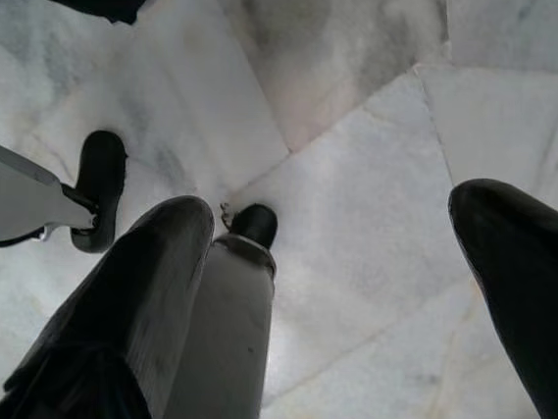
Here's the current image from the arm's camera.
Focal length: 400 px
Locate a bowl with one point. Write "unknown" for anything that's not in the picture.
unknown

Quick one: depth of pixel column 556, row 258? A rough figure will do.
7 centimetres

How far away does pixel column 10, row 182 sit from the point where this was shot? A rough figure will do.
37 centimetres

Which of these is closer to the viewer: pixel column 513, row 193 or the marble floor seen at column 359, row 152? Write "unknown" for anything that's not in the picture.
pixel column 513, row 193

